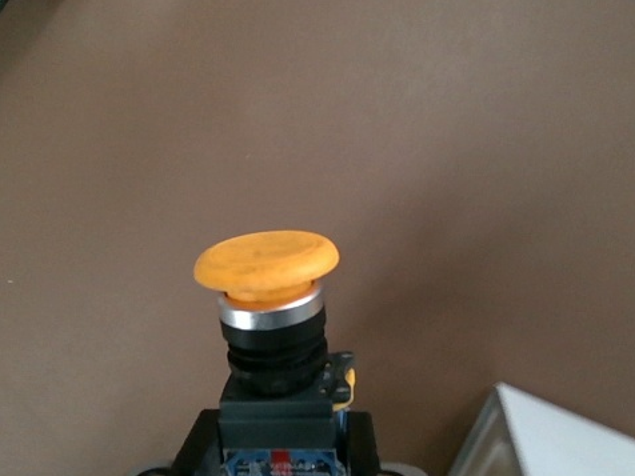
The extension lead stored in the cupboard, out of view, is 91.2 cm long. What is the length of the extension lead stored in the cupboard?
91.2 cm

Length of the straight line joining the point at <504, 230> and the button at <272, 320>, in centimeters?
39.2

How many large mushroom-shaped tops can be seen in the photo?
There is one mushroom-shaped top.

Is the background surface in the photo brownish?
Yes, it is.

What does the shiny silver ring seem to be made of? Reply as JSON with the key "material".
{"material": "metal"}

